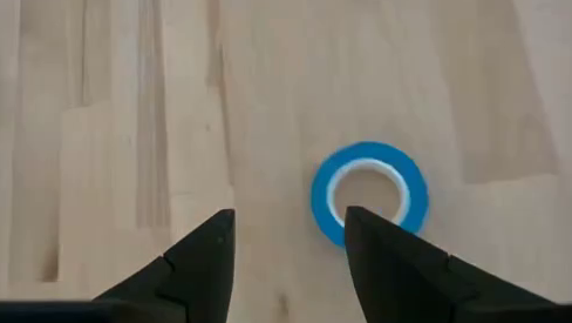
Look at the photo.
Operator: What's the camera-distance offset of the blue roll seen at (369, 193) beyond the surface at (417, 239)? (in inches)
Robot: About 5.9 inches
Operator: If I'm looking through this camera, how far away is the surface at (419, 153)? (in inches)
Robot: About 9.2 inches
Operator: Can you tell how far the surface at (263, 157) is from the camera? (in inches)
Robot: About 9.9 inches
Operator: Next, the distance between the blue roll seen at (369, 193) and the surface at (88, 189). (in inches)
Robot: About 8.0 inches
